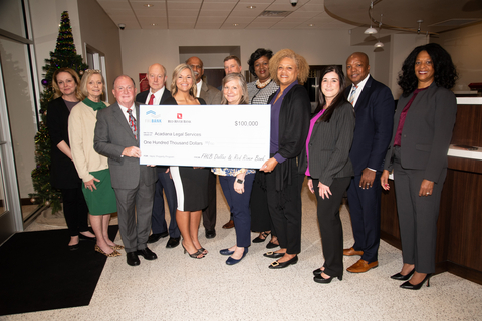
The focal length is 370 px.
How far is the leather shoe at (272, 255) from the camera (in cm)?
338.1
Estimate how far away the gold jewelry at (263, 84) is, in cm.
342.0
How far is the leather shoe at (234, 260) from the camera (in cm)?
335.3
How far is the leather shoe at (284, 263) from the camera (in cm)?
321.7
